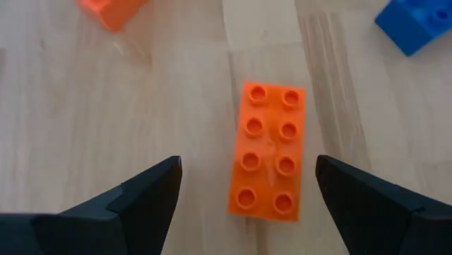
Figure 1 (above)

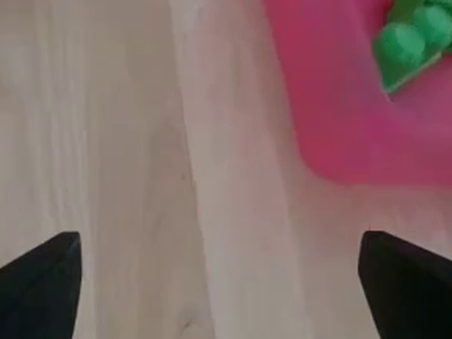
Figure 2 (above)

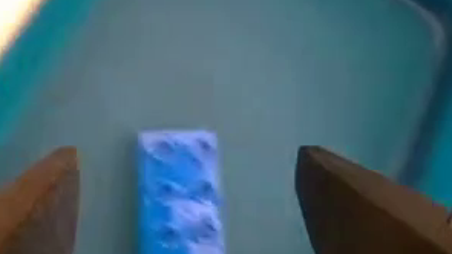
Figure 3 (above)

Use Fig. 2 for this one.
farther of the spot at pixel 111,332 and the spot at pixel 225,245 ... The spot at pixel 225,245.
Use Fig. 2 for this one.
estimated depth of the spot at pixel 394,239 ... 0.103 m.
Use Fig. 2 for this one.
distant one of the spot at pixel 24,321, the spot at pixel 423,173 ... The spot at pixel 423,173.
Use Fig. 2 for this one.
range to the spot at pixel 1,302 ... 0.069 m.
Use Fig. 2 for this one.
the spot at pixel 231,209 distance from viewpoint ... 0.223 m.
